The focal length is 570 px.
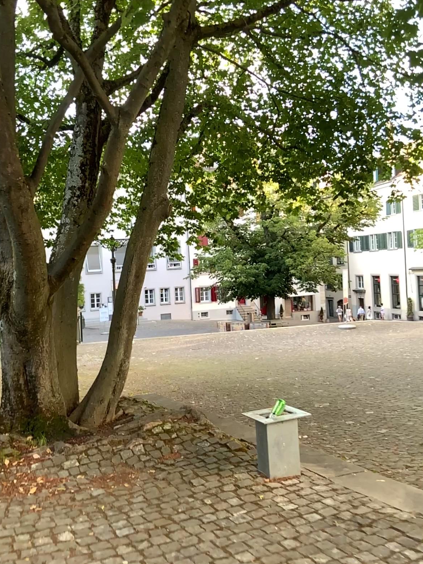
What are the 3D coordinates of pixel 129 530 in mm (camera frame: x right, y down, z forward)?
(-440, 1333, 3141)

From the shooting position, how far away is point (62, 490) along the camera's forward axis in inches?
148

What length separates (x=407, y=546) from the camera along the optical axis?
2.87 metres

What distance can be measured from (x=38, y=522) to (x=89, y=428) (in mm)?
1621

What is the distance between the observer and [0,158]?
3.87 m

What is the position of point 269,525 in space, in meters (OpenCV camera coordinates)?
(0.31, 1.30, 3.14)

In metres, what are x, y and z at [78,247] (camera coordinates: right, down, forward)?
(-1.03, -0.27, 4.44)

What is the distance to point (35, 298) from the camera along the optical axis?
4.70m

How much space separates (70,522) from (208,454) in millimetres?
1291

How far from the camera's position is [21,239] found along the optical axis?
439 cm

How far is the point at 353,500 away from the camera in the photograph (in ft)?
11.3

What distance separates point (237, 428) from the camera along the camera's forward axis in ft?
16.2

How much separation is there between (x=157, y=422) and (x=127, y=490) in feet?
4.27

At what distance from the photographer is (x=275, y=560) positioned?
2764 mm

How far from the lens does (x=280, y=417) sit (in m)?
4.03
